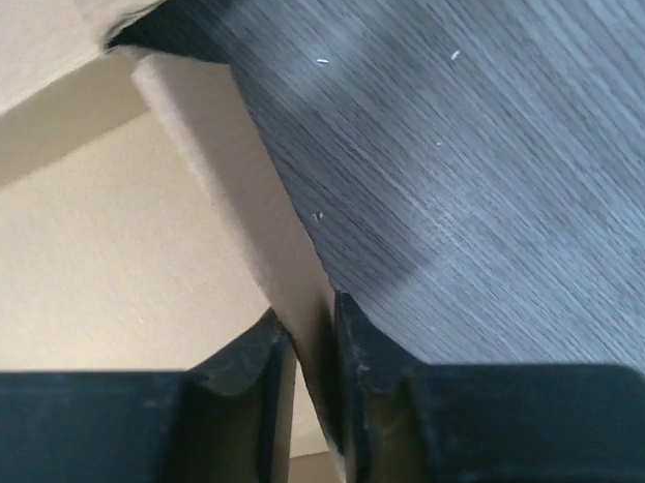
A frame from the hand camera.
1. Tell me how much more distant point 159,360 is than point 397,265.
Options: 2.5 inches | 6.4 inches | 1.5 inches | 4.0 inches
1.5 inches
2. is point 220,326 nearer to camera compared to point 434,428
Options: Yes | No
No
3. the camera and point 291,311 more than 8.3 inches apart?
Options: No | Yes
No
4. Q: distance between point 291,311 and point 397,265?
Options: 6.4 inches | 1.5 inches | 2.5 inches | 4.0 inches
2.5 inches
5. What distance is point 347,304 from the camera at?
Options: 41.3 inches | 4.9 inches | 10.0 inches | 20.3 inches
4.9 inches
